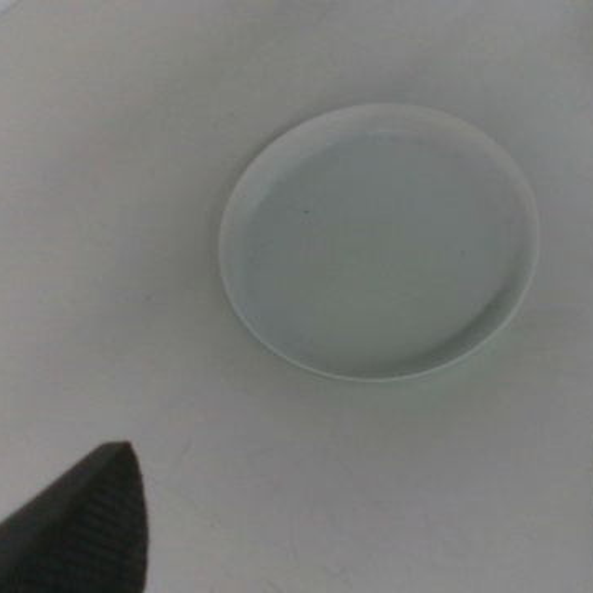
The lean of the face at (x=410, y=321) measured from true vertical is 87°.
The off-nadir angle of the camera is 31°.
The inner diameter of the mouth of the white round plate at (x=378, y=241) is 18.4 cm.
